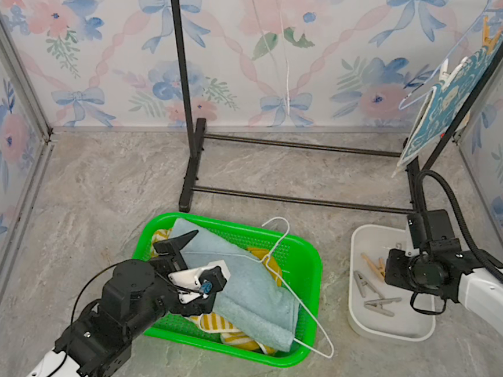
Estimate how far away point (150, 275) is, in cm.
59.8
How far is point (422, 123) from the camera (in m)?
0.83
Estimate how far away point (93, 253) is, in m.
0.99
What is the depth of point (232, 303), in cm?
80.5
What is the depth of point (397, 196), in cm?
109.9
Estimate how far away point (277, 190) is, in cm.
110.8
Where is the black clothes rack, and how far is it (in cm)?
(417, 209), 105.5 cm
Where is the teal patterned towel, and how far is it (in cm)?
(443, 101), 84.0 cm
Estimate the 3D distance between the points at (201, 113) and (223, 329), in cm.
61.9
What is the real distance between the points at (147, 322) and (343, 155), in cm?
74.6
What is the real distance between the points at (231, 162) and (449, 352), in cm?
65.4
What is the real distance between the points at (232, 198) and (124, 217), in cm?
26.9
